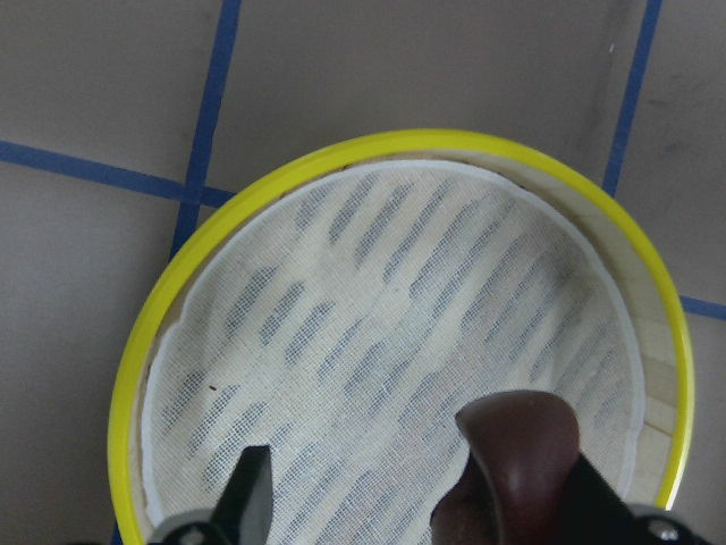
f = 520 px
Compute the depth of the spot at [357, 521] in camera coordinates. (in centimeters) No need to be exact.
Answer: 23 centimeters
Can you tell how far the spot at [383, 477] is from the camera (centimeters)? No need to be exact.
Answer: 23 centimeters
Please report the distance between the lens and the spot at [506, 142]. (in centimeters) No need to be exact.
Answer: 19 centimeters
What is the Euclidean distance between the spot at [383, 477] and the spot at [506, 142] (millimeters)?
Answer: 148 millimeters
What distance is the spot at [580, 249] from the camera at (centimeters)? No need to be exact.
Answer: 23 centimeters
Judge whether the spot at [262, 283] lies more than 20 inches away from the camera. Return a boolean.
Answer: false
